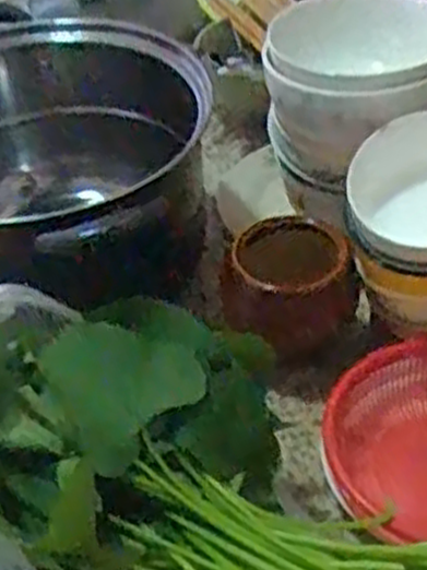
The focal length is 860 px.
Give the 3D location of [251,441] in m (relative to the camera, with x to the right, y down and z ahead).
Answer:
(0.024, 0.100, 0.540)

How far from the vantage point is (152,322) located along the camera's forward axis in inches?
21.99

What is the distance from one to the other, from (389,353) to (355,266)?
0.234ft

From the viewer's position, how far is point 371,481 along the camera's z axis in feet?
2.02

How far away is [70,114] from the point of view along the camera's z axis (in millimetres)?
858

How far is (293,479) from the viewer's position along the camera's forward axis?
63.2cm

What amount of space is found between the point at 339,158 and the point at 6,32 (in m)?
0.33

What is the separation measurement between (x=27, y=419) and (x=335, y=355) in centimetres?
28.4

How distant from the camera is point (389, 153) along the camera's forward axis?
640 millimetres

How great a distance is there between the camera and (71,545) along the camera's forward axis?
48.0 centimetres

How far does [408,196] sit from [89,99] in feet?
1.14

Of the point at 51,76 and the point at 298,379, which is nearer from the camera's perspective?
the point at 298,379

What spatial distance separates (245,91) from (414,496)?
465 millimetres

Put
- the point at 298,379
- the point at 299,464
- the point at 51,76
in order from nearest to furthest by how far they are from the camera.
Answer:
the point at 299,464 → the point at 298,379 → the point at 51,76

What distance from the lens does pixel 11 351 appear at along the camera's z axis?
1.701ft

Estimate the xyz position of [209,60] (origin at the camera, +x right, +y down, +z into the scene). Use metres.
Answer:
(-0.004, -0.206, 0.836)

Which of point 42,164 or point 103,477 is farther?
point 42,164

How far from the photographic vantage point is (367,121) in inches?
25.75

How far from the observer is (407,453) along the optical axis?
2.036 feet

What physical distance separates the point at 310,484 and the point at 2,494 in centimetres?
23.9

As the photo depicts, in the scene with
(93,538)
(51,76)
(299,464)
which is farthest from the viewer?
(51,76)

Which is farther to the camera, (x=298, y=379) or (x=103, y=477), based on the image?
(x=298, y=379)

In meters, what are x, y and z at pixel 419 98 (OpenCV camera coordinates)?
(0.151, -0.134, 0.653)
